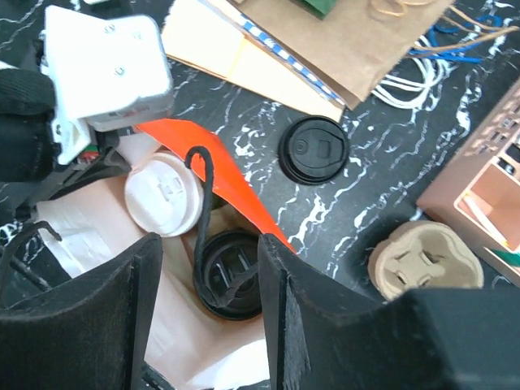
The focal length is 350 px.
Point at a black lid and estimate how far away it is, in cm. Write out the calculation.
Pixel: (314, 142)
Edges: (279, 150), (348, 150)
Size in the image = 348 - 279 = 69 px
True size ≈ 8.5 cm
Distance = focal length × true size / size in the image = 350 × 8.5 / 69 = 43.1 cm
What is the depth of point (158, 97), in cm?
15.0
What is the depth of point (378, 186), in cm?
46.9
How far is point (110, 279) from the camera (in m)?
0.092
